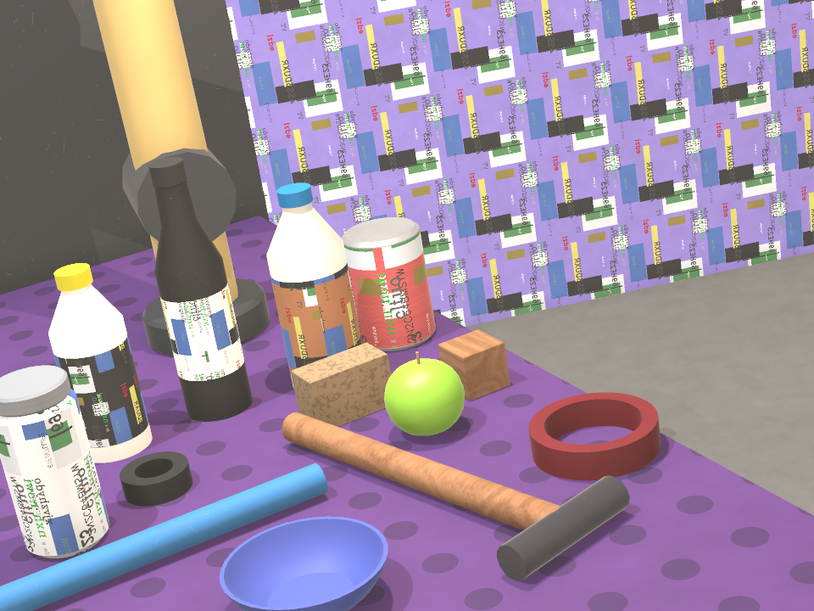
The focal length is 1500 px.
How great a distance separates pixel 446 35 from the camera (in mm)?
3614

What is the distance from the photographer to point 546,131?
3741 millimetres

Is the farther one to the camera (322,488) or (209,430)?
(209,430)

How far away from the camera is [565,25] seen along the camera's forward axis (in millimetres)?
3657

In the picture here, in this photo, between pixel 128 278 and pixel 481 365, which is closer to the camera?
pixel 481 365

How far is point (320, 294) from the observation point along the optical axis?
1.305 m

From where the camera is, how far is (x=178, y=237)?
127.4 cm

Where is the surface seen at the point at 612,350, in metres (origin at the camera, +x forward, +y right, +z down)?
(3.610, 0.495, 0.107)

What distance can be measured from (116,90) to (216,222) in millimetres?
156

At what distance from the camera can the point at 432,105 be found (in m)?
3.667

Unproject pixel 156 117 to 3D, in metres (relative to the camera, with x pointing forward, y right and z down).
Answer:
(1.407, -0.235, -0.176)

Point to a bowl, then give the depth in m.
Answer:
(305, 566), 1.060 m

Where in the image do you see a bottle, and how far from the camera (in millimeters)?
[98, 367], 1251 millimeters

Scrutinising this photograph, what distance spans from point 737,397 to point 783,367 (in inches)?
6.88

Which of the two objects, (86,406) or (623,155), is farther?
(623,155)

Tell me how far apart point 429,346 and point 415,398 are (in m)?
0.208

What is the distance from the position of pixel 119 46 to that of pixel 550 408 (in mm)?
533

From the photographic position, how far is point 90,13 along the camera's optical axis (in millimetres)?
1703

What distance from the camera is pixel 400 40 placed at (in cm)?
359.9
